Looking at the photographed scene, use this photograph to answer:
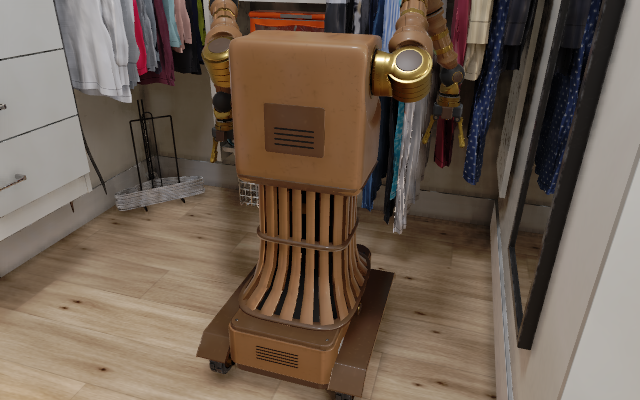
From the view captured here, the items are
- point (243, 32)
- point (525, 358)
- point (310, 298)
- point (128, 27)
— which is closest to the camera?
point (525, 358)

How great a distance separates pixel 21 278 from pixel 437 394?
1.518 meters

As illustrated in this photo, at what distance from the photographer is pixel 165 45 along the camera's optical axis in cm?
171.8

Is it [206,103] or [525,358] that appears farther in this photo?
[206,103]

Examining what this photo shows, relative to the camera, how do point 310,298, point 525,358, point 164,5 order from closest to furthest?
1. point 525,358
2. point 310,298
3. point 164,5

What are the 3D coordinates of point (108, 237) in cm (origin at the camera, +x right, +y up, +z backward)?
(-90.6, -16.1, -202.3)

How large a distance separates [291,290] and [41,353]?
797 mm

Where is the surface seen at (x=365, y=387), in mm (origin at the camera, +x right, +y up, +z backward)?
(126, -520, -1311)

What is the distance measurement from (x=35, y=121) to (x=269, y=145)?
755 mm

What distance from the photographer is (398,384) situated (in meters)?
1.322

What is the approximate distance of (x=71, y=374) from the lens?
1.340 metres

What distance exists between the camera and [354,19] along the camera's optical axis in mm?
1487

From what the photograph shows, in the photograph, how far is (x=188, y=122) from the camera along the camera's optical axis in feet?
7.888

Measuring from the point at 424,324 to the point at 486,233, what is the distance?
72.1 cm

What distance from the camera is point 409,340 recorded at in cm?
148.0

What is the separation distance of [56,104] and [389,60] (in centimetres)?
103.1

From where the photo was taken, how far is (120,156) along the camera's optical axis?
2306 mm

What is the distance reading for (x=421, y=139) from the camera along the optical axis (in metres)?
1.584

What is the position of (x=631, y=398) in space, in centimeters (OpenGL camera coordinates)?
(46.3, -29.5, -70.2)

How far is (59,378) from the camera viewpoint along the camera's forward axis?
1327 mm

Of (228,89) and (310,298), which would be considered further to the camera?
(228,89)

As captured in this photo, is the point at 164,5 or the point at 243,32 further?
the point at 243,32

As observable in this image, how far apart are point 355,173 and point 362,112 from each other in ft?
0.476
